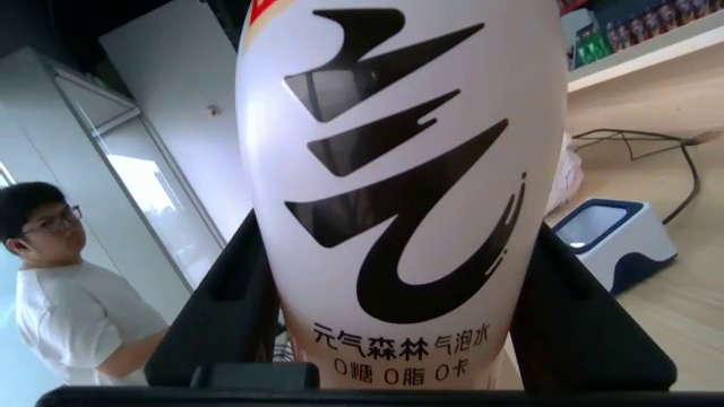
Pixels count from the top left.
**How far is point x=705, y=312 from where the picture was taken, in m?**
0.315

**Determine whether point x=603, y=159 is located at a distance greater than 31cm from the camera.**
Yes

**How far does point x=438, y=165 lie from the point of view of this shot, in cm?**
6.2

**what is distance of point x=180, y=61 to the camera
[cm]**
358.9

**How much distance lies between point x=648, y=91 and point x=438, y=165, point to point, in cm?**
85.3

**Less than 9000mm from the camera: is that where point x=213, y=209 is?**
Yes

